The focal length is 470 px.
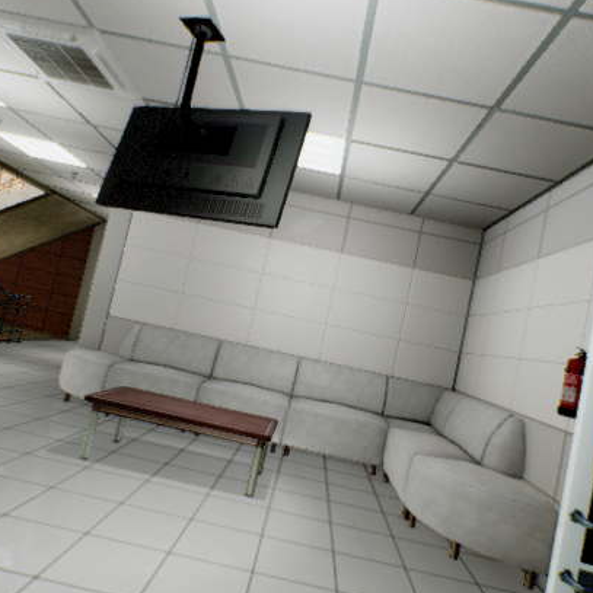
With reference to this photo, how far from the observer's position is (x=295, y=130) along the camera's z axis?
318cm

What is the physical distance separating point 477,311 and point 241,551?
427 cm

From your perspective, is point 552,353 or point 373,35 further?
point 552,353

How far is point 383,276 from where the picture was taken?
6310mm

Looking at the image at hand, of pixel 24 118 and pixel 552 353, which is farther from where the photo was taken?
pixel 24 118

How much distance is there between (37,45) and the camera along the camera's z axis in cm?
386

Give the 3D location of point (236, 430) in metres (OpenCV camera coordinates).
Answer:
(-0.49, 1.11, 3.85)

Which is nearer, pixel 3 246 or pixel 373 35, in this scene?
pixel 373 35

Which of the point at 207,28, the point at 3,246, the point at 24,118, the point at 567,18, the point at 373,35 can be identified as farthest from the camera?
the point at 3,246

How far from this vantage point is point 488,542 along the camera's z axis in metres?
3.25

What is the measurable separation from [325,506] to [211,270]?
354cm

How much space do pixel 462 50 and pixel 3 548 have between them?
12.4 ft

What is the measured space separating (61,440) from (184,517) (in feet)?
5.74

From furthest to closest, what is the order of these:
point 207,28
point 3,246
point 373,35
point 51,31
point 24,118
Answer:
1. point 3,246
2. point 24,118
3. point 51,31
4. point 207,28
5. point 373,35

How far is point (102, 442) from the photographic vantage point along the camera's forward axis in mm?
4474

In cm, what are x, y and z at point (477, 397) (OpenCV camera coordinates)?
(208, 116, 529)

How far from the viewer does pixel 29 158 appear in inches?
307

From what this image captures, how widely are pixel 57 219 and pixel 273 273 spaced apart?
7.62 metres

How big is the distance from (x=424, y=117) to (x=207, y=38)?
1.73 m

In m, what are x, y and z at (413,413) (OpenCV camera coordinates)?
(1.49, 1.49, 5.87)

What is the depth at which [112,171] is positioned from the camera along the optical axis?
3.59 metres

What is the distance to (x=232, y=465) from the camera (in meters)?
4.58

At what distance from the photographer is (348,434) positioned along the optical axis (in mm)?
5268
